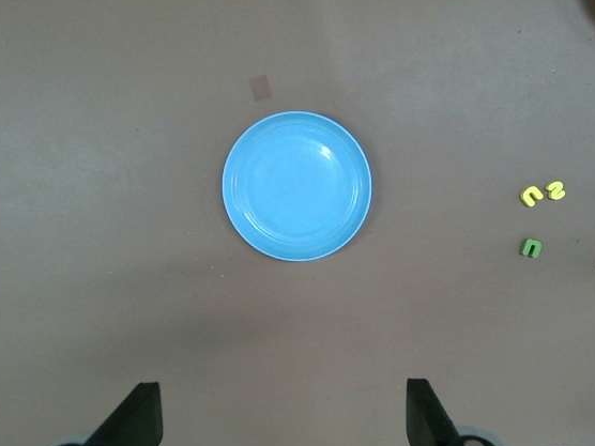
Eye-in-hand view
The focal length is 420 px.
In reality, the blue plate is 0.198 m wide.
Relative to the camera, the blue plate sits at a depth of 0.564 m.
